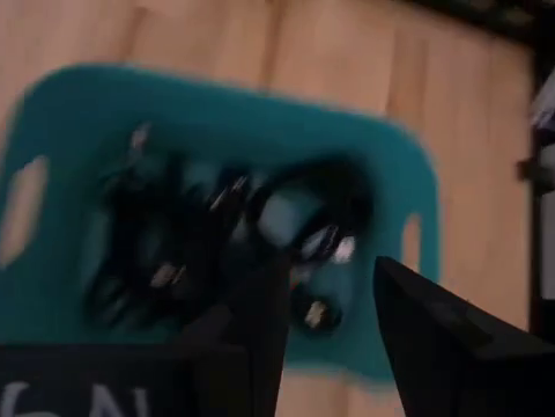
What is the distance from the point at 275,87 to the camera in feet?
1.283

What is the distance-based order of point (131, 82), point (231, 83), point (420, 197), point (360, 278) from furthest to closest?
point (231, 83)
point (360, 278)
point (420, 197)
point (131, 82)

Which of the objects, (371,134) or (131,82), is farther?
(371,134)

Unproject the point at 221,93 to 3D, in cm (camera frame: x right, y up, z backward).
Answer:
(-3.8, 7.9, -25.9)

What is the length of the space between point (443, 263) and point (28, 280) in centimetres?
36.3

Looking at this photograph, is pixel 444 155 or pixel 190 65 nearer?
pixel 190 65

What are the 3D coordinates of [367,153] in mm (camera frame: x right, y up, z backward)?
(75, 46, -309)

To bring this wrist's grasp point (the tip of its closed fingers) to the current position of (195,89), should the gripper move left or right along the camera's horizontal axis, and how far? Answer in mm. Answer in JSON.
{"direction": "left", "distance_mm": 73}

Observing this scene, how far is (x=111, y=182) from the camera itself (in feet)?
1.080

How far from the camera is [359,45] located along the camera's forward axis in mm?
424

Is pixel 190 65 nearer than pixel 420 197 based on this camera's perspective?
No

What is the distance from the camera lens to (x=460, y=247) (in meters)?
0.392

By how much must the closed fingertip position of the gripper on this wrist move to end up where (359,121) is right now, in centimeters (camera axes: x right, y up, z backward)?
(4.3, 8.5, -16.7)

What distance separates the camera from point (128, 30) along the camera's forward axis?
0.375 meters

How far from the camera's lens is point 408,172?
0.293 metres

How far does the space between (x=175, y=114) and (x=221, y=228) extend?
100mm

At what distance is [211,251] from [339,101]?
0.705 ft

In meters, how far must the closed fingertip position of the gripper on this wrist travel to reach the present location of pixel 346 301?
0.248

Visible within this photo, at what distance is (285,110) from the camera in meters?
0.271

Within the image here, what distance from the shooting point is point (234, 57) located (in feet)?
1.279

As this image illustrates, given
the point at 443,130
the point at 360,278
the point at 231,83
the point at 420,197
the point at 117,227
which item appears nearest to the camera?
the point at 420,197

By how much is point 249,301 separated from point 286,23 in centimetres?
40.3

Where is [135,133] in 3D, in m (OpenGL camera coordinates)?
(-0.114, 0.061, -0.312)

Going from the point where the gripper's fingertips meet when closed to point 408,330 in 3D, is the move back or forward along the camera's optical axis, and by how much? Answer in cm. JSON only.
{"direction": "back", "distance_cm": 2.9}

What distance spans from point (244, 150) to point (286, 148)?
1.42 inches

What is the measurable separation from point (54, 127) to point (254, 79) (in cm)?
19.8

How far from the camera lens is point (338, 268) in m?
0.345
